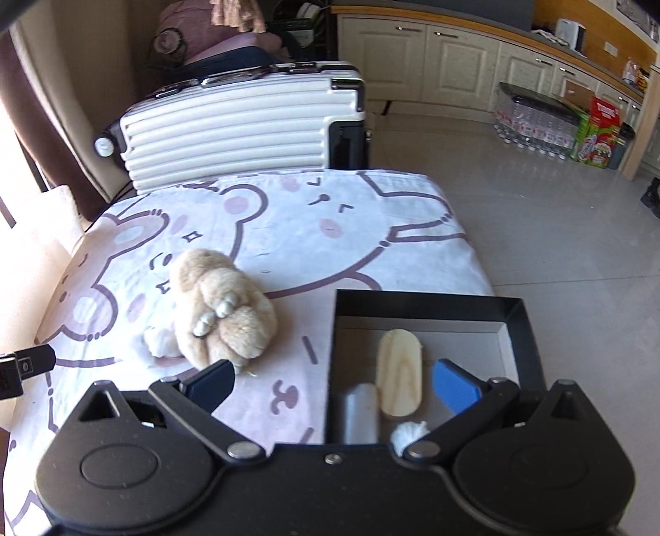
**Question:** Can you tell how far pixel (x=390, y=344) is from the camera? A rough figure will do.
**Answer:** Pixel (x=390, y=344) sits about 30 centimetres away.

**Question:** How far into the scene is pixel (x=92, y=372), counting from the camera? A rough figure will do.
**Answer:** 30 centimetres or so.

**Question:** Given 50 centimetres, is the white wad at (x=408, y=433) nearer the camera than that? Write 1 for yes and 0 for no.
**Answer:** 1

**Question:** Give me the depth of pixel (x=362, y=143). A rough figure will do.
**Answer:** The camera is 53 centimetres from pixel (x=362, y=143).

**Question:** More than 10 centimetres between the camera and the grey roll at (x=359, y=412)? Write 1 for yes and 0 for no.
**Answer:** 1

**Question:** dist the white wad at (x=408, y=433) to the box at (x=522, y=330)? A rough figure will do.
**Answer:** Best guess: 16 centimetres.

